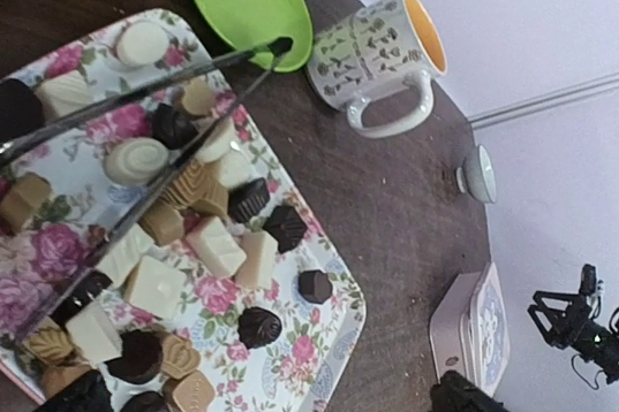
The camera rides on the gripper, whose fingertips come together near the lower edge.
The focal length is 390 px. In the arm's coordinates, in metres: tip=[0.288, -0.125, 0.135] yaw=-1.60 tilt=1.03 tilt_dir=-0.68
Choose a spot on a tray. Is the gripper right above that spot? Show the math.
Tray: pixel (274, 388)
Going straight down, the gripper lands at: (120, 361)
Offset right in the picture ≈ 0.126 m
Offset up in the picture ≈ -0.025 m
Picture right, in the arm's axes = (cos(yaw), sin(yaw)) = (cos(-1.60), sin(-1.60)) = (-0.029, -1.000)
Picture up, in the arm's axes = (-sin(yaw), cos(yaw)) = (1.000, -0.029)
Move = offset right × picture right + offset up × picture up = 0.126 × (-0.029, -1.000) + (-0.025) × (1.000, -0.029) = (-0.029, -0.125) m
New position = tip + move = (0.288, -0.125) + (-0.029, -0.125) = (0.259, -0.250) m
Length of the move = √((-0.029)² + (-0.125)²) = 0.128 m
Lined up (within 0.02 m)? 0.128 ≥ 0.02, so no
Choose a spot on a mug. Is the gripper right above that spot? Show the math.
Mug: pixel (385, 51)
Going straight down, the gripper lands at: (120, 361)
Offset right in the picture ≈ 0.170 m
Offset up in the picture ≈ 0.238 m
Picture right, in the arm's axes = (cos(yaw), sin(yaw)) = (cos(-1.60), sin(-1.60)) = (-0.029, -1.000)
Picture up, in the arm's axes = (-sin(yaw), cos(yaw)) = (1.000, -0.029)
Move = offset right × picture right + offset up × picture up = 0.170 × (-0.029, -1.000) + 0.238 × (1.000, -0.029) = (0.233, -0.177) m
New position = tip + move = (0.288, -0.125) + (0.233, -0.177) = (0.521, -0.302) m
Length of the move = √(0.233² + (-0.177)²) = 0.293 m
Lined up (within 0.02 m)? 0.293 ≥ 0.02, so no
